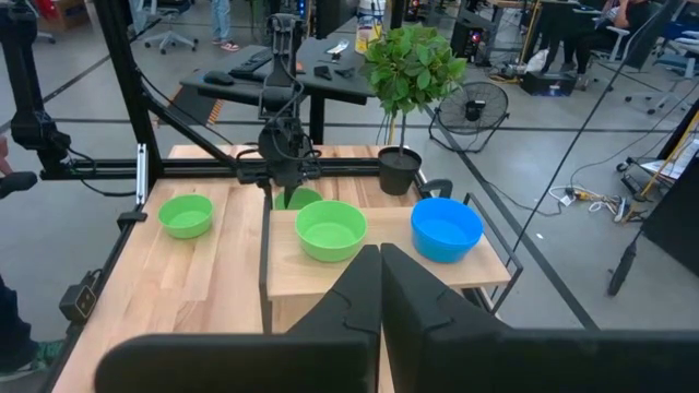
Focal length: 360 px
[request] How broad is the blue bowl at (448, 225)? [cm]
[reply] 11.4
